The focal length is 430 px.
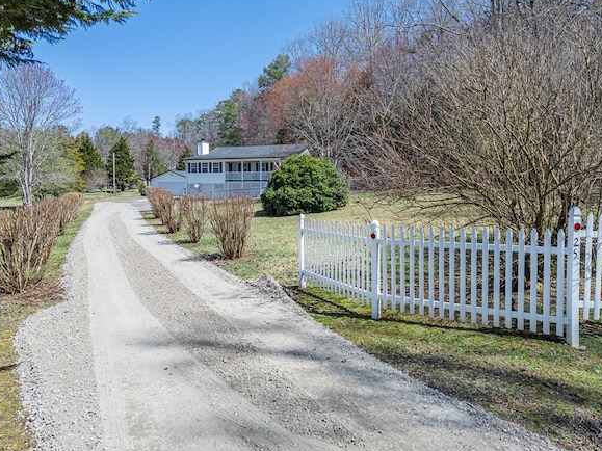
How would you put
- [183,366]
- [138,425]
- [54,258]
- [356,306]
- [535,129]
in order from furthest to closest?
[54,258] → [356,306] → [535,129] → [183,366] → [138,425]

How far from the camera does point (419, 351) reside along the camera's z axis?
4.36 m

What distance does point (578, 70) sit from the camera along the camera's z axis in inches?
202

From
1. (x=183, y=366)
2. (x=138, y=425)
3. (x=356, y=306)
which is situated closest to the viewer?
(x=138, y=425)

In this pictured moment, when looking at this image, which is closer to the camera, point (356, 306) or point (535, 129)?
point (535, 129)

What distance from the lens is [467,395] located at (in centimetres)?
337

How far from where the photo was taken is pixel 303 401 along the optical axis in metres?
3.35

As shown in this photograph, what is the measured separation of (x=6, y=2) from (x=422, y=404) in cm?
382

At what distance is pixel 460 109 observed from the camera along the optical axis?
17.6ft

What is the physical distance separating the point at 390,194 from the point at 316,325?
2.42m

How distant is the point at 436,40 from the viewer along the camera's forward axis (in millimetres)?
9704

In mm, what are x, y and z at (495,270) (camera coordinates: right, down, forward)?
(2299, 534, 5022)

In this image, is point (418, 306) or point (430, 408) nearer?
point (430, 408)

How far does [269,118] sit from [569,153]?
39743mm

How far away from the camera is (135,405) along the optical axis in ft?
11.0

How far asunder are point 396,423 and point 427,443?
0.92ft

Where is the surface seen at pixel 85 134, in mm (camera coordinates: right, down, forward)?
(-27596, -11684, 55120)

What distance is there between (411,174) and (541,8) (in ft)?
18.2

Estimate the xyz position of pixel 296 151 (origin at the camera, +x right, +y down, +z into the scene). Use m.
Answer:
(-0.35, -6.30, 36.09)

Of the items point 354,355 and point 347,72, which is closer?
point 354,355

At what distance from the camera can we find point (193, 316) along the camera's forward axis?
5.85 meters

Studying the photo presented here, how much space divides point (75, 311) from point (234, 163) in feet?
118

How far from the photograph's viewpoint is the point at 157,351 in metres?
4.54
